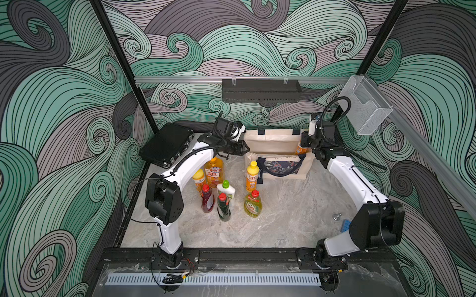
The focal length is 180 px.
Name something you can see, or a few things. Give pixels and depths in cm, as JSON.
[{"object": "yellow-green bottle red cap", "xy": [253, 205], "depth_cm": 78.9}, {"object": "white bottle green cap", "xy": [225, 187], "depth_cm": 78.5}, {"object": "red liquid bottle red cap", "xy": [208, 200], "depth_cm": 79.3}, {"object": "small metal bolt", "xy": [336, 217], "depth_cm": 84.8}, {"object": "white slotted cable duct", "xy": [160, 279], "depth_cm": 70.8}, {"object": "dark green bottle red cap", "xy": [224, 213], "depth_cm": 77.5}]
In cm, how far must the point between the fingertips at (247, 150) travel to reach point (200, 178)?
24.8
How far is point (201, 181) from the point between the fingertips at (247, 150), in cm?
25.5
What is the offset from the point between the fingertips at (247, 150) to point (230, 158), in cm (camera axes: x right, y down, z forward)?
-8.3, 5.2, 25.6
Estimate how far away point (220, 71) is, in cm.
97.1
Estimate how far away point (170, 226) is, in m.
0.53
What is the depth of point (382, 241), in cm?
43.9
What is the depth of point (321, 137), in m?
0.64
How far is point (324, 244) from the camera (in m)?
0.66
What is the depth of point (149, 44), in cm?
85.1
